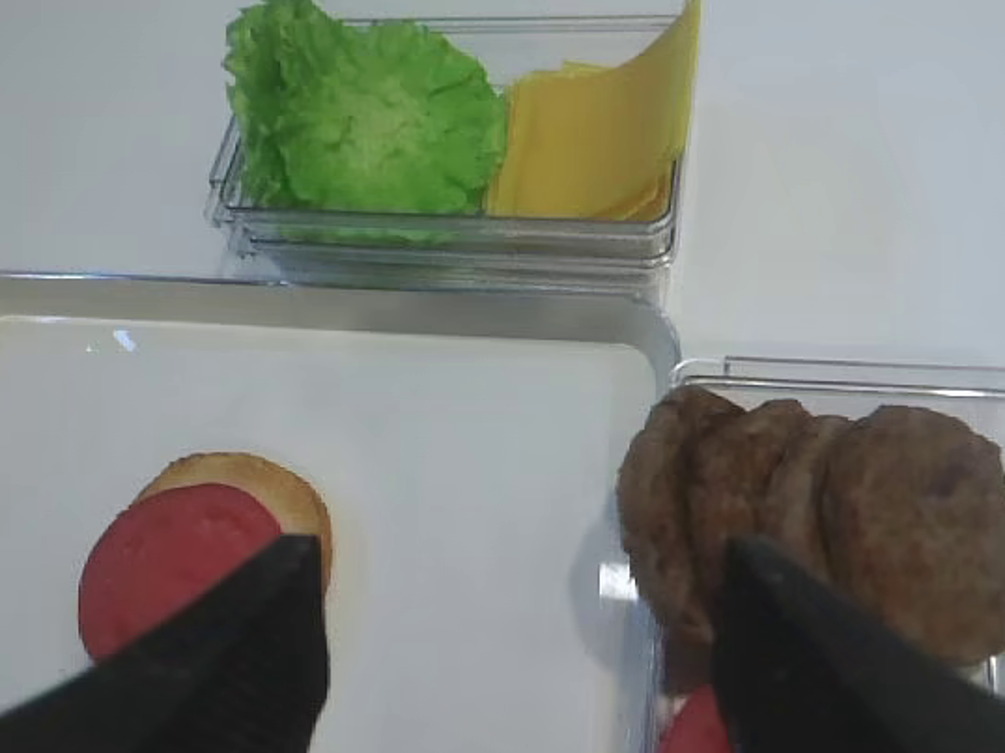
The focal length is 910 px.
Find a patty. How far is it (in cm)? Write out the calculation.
Pixel: (654, 520)
Opposite edges: (656, 615), (688, 388)
Apparent size = √((688 − 656)² + (615 − 388)²) = 229 px
Physical size ≈ 8.0 cm
Distance from the camera = focal length × physical size / apparent size = 910 × 8.0 / 229 = 31.8 cm
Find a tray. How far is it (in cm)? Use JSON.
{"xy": [458, 425], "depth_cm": 39.9}
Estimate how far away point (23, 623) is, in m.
0.391
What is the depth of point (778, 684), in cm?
9.7
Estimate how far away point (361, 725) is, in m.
0.351
